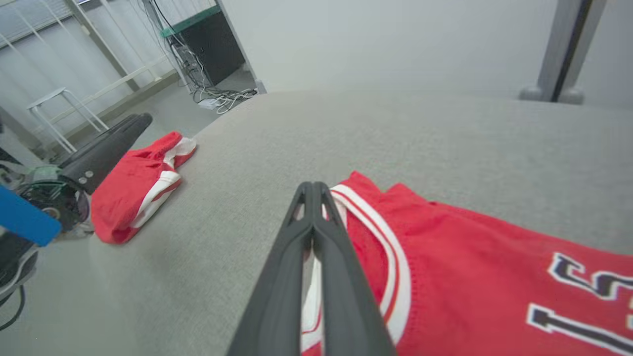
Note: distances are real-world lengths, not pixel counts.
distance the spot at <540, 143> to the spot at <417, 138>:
11.9 cm
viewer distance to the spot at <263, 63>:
98.3 cm
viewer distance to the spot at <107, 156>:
19.0 cm
